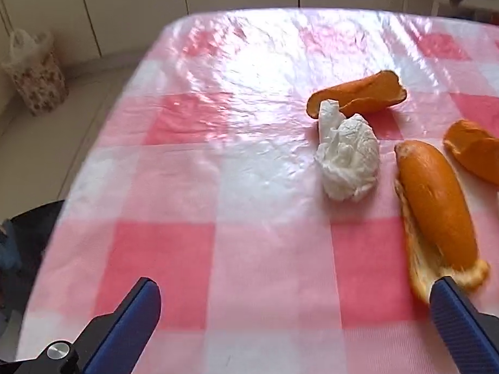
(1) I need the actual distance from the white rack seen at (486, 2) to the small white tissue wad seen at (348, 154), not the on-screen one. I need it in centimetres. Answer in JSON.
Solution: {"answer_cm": 90.6}
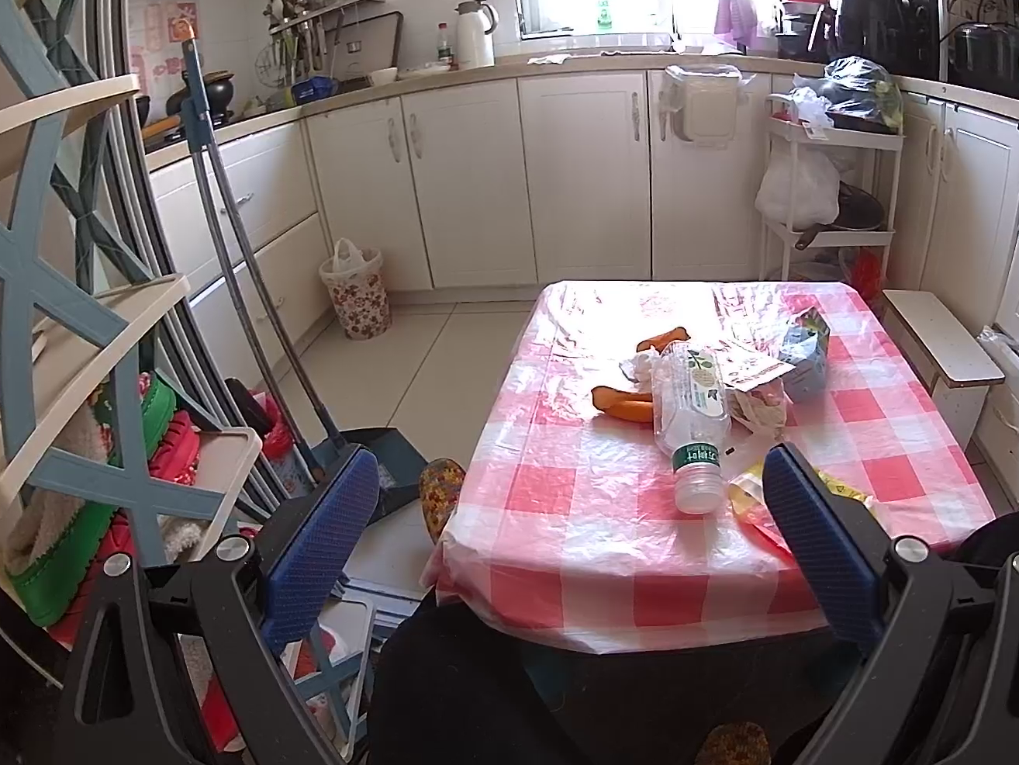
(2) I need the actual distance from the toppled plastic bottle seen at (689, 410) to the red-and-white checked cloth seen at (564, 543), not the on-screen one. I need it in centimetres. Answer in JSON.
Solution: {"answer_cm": 15.1}
